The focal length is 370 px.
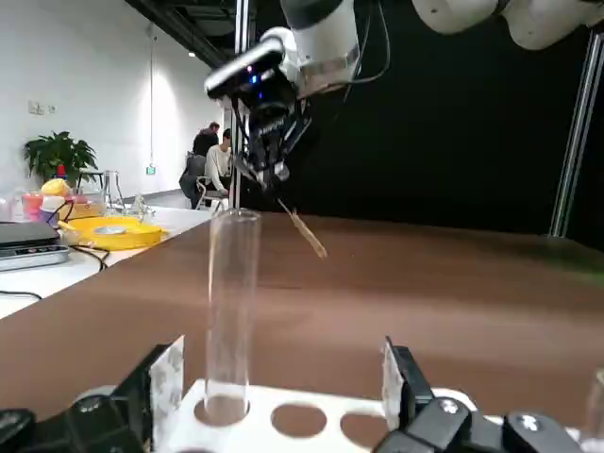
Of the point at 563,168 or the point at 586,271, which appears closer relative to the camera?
the point at 586,271

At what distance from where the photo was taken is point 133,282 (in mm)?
554

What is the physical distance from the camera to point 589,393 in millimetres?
351

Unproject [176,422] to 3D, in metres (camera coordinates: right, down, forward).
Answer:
(-0.050, 0.075, 0.143)

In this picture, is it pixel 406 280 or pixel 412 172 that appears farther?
pixel 412 172

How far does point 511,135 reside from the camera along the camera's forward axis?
124.3cm

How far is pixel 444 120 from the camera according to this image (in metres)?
1.262

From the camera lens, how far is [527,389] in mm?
349

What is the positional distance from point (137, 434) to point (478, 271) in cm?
76.5

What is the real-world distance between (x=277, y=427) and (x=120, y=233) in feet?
2.043

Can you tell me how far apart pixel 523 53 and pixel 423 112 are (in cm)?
36.7

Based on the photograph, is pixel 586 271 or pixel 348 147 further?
pixel 348 147

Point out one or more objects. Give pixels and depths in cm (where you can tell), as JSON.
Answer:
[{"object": "clear glass tube", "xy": [228, 312]}, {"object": "yellow container", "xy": [113, 229], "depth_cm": 78.4}]

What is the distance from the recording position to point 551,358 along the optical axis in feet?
1.354

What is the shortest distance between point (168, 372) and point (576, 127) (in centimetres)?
148.6

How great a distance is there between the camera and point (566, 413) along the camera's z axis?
316 mm

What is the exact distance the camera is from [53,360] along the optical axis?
34.3 centimetres

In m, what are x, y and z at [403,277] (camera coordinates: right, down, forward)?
(0.184, 0.085, 0.675)
